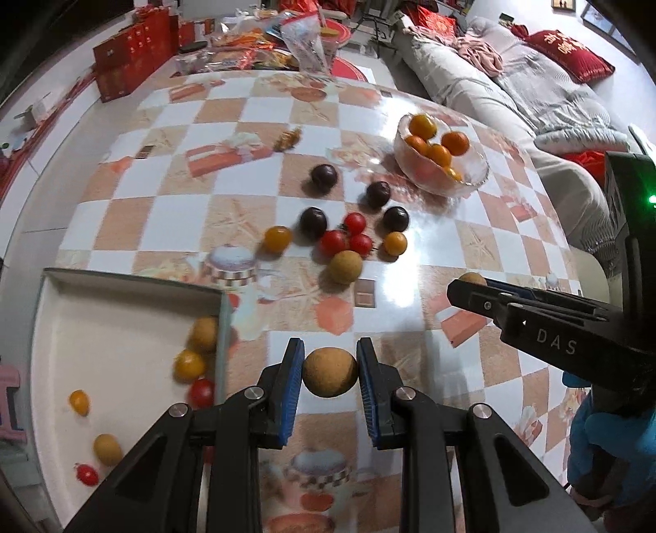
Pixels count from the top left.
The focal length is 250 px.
Compare the depth of the spot at pixel (217, 192) and the spot at pixel (277, 131); which is closer to the camera?
Between the spot at pixel (217, 192) and the spot at pixel (277, 131), the one more in the foreground is the spot at pixel (217, 192).
Give me the difference in range between the spot at pixel (351, 193) and the spot at pixel (539, 292), the first being farther. Answer in m.
From the viewpoint, the spot at pixel (351, 193) is farther than the spot at pixel (539, 292) by approximately 0.114 m.
Work out how far the spot at pixel (290, 137) is from the camera's viewpoint. Answer in m.
The distance between the lens and the spot at pixel (290, 137) is 0.248 m.
For my depth test, please say which of the spot at pixel (242, 129) and the spot at pixel (181, 194) is the farther object.
Between the spot at pixel (242, 129) and the spot at pixel (181, 194), the one lying at greater depth is the spot at pixel (242, 129).
Roughly how far is the spot at pixel (351, 193) from the spot at pixel (290, 137) in the actual scene, in m?
The vector from the spot at pixel (351, 193) to the spot at pixel (290, 137) has a length of 0.097 m.
